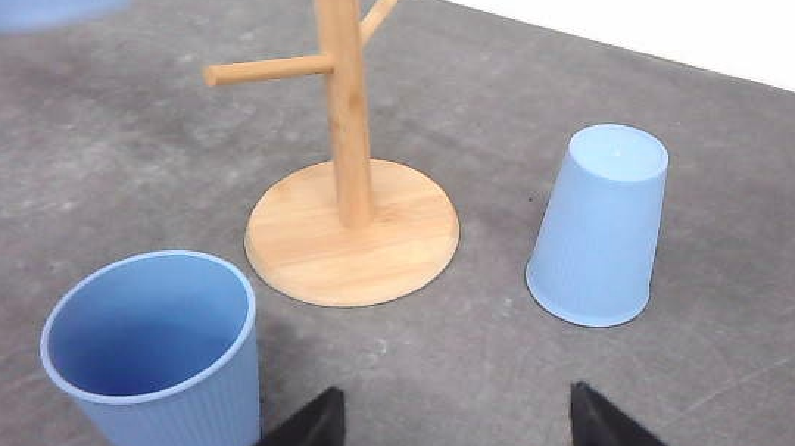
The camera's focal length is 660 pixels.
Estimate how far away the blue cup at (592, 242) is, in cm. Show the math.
Actual size ≈ 12.7 cm
Edges: (581, 325), (610, 124)
Apparent size = sqrt((610 - 581)^2 + (325 - 124)^2) = 203 px
Distance from the camera = focal length * actual size / apparent size = 660 * 12.7 / 203 = 41.3 cm
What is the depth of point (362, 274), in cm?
43.8
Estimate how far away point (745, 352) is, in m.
0.416
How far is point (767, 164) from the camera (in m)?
0.564
